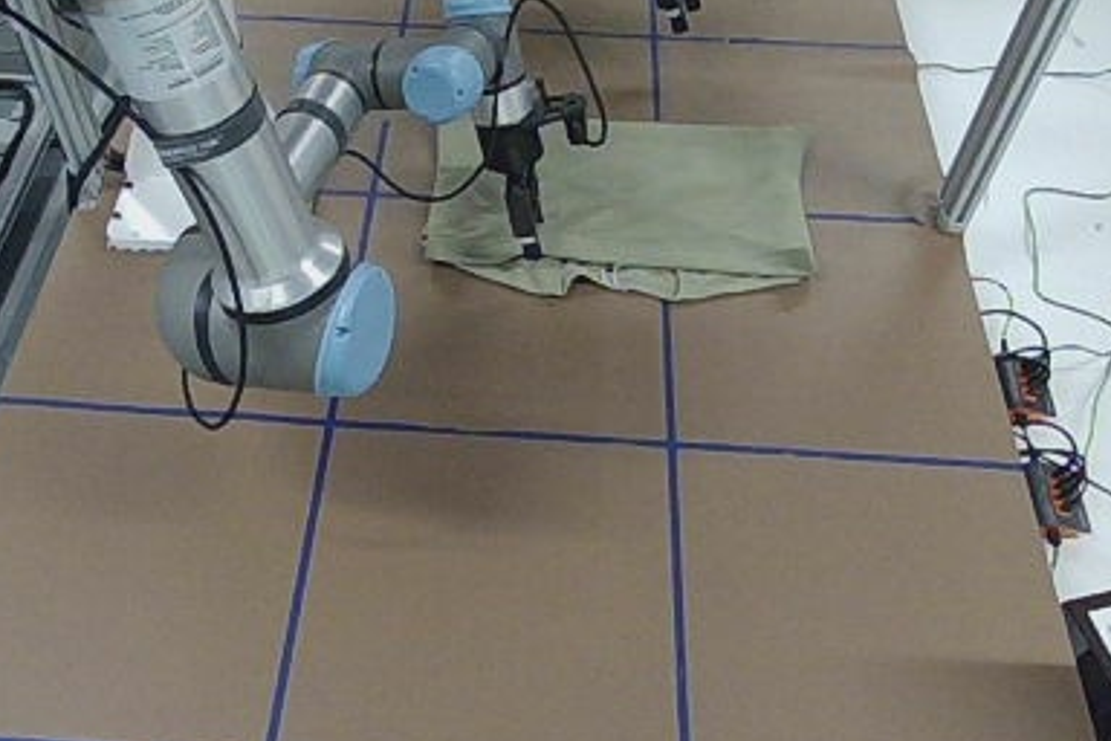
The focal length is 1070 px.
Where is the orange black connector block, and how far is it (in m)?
(1025, 374), 1.365 m
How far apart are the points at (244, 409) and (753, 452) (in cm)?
59.8
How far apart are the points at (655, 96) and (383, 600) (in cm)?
93.3
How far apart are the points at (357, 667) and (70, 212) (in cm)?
78.5
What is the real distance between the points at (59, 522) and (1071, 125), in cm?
165.6
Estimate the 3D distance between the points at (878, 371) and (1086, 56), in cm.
99.2
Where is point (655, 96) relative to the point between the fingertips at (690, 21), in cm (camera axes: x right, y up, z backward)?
-4.0, -8.8, -6.4
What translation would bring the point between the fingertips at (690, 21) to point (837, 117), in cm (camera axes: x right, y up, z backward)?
22.5, -12.9, -3.1
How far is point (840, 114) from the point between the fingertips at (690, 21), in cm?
26.4
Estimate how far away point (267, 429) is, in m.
1.248
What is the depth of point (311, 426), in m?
1.253
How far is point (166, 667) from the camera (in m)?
1.078
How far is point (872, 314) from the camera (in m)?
1.359
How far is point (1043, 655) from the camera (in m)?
1.089
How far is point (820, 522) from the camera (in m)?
1.182
